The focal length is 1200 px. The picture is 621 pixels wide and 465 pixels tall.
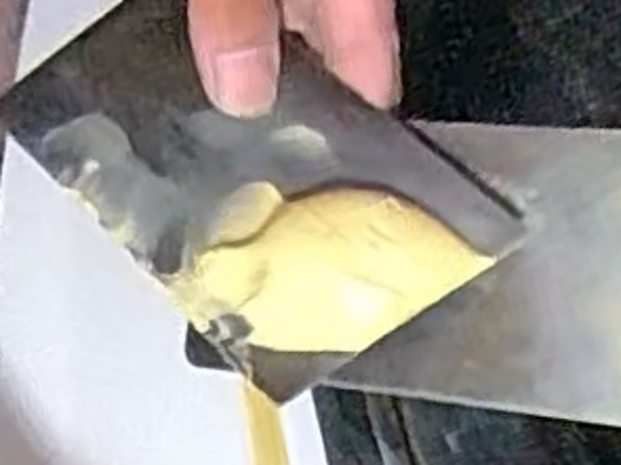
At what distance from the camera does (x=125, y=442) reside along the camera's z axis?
41.9cm

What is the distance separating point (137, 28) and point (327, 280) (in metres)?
0.100

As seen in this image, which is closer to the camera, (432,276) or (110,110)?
(432,276)

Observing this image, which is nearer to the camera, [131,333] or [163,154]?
[163,154]

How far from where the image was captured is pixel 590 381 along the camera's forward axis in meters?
0.305

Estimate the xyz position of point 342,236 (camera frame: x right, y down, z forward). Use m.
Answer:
(0.008, 0.001, 0.291)

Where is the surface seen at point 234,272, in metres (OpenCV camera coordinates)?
(-0.019, 0.010, 0.299)

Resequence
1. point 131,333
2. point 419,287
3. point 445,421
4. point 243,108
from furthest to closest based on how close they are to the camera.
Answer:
point 131,333 → point 445,421 → point 243,108 → point 419,287

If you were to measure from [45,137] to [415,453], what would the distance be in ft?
0.515

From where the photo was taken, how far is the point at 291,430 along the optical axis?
1.315ft

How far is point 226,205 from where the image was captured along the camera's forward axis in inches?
12.34

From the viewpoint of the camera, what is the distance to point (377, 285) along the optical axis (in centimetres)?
28.8

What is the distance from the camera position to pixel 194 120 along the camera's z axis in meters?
0.327

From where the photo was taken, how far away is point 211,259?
0.303 m

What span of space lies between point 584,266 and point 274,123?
9.0 cm

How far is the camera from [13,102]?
0.339 meters

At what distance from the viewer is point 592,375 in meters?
0.305

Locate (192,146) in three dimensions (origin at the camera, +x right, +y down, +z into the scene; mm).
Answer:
(-32, -23, 324)

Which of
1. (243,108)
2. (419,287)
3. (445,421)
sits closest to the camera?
(419,287)

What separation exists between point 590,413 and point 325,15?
12.5 centimetres

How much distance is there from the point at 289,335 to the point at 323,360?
11mm

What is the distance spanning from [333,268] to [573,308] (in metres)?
0.067

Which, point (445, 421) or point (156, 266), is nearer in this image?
point (156, 266)
